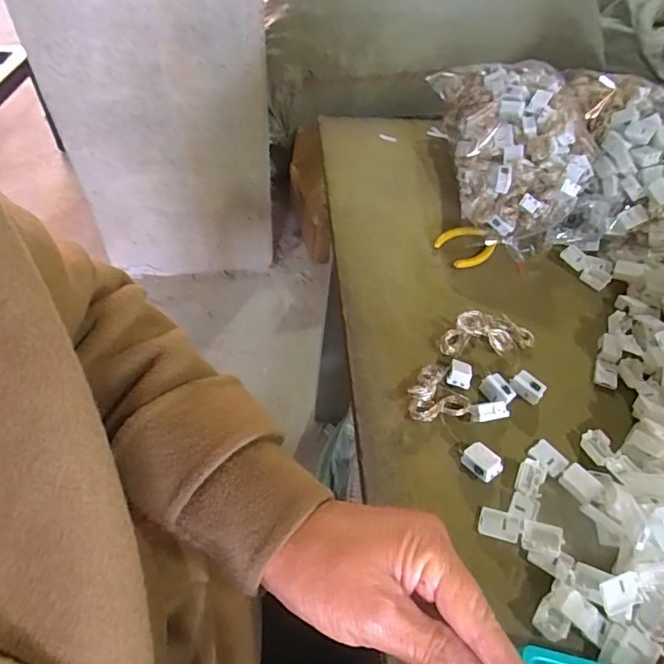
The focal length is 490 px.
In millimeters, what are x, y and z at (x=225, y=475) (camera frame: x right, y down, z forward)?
(-53, 70, 239)

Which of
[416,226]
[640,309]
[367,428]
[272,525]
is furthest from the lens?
[416,226]

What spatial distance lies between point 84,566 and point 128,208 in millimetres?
1137

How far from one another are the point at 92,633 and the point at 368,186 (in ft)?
1.670

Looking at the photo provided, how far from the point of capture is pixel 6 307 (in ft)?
0.542

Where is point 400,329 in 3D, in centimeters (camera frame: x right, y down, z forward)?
(6.4, -0.2, 45.5)

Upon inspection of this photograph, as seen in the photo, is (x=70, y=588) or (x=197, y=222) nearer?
(x=70, y=588)

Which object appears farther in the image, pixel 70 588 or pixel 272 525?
pixel 272 525

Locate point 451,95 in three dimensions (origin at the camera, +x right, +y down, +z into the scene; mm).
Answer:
(145, -288, 591)

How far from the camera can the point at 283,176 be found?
1.499 m

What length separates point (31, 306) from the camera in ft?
0.560

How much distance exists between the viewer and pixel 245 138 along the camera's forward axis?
1056 millimetres

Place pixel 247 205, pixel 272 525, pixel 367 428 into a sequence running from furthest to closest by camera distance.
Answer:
1. pixel 247 205
2. pixel 367 428
3. pixel 272 525

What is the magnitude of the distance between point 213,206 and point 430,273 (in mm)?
822

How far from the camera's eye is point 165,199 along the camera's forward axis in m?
1.154

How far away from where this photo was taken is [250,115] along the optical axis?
3.321 ft

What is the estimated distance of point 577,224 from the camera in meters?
0.514

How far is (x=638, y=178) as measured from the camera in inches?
19.65

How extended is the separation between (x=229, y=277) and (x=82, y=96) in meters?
0.579

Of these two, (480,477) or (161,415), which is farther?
(480,477)

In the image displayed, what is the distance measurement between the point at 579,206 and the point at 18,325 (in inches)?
20.58

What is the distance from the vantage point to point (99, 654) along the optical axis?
171 mm

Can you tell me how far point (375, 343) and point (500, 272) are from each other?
6.41 inches
